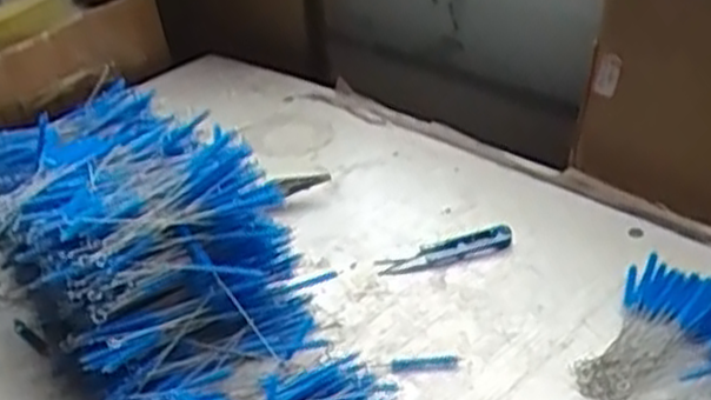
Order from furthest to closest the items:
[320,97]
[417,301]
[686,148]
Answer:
[320,97] → [686,148] → [417,301]

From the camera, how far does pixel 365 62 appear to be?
1092 millimetres

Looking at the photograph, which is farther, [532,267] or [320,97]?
[320,97]

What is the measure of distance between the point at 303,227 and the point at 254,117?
20.5cm

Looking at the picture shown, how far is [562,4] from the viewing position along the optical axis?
3.197 ft

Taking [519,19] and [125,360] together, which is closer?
[125,360]

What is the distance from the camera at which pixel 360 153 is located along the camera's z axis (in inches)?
32.66

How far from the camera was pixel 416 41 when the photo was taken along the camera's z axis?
3.579 feet

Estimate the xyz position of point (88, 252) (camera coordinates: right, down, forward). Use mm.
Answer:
(-162, 32, 556)

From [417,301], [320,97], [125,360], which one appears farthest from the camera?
[320,97]

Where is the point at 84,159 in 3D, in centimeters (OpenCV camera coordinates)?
(-19.2, -2.9, 64.8)

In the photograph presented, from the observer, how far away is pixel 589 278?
2.090ft

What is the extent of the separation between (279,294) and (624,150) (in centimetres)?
32.8

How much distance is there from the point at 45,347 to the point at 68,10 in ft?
1.72

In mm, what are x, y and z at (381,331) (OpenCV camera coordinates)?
(18, 89, 616)

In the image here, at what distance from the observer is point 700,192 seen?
2.312 feet

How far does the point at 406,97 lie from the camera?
43.32 inches

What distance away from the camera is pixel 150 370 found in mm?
558

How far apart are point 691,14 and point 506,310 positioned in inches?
11.13

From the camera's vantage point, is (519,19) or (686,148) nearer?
(686,148)

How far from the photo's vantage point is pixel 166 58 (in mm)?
1089

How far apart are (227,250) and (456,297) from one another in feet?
0.55

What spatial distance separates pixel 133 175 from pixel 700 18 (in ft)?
1.45
